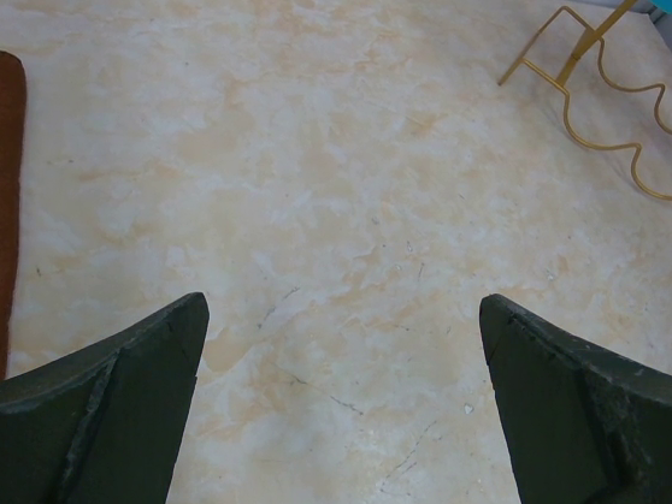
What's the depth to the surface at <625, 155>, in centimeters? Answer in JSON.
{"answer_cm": 59.2}
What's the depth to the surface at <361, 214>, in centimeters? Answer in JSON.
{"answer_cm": 42.4}
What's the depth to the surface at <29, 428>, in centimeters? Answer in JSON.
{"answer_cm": 6.7}
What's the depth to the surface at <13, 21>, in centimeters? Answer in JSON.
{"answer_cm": 39.3}
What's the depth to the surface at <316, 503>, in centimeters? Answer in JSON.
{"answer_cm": 31.5}
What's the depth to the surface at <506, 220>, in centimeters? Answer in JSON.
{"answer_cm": 47.8}
